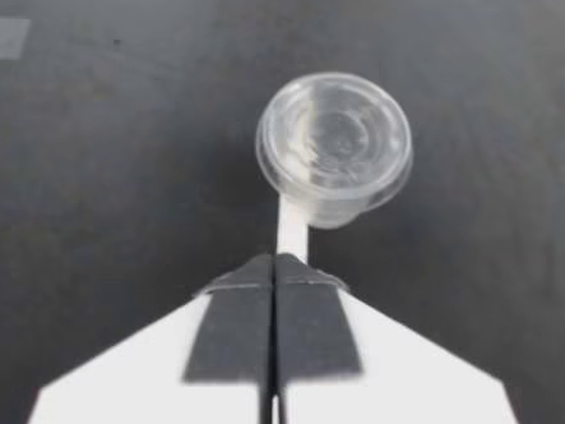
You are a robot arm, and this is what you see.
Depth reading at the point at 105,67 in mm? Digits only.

283

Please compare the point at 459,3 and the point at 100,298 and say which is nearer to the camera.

point at 100,298

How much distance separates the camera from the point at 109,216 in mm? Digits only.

255

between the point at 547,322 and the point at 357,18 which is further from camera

point at 357,18

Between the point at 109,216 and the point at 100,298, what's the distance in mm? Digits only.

28

